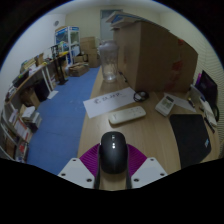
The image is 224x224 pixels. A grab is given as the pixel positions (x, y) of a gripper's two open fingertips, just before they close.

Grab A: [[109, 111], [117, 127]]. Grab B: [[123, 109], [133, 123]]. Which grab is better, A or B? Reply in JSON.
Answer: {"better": "B", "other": "off_balance"}

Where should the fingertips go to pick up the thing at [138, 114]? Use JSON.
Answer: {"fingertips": [[123, 108], [131, 124]]}

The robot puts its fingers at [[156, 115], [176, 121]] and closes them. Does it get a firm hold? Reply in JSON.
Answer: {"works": false, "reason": "slips"}

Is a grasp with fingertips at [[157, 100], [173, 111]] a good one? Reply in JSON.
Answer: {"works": true}

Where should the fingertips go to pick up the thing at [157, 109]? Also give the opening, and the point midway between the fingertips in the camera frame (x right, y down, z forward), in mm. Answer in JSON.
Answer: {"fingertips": [[158, 100], [173, 110]], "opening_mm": 76, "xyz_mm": [216, -24, 303]}

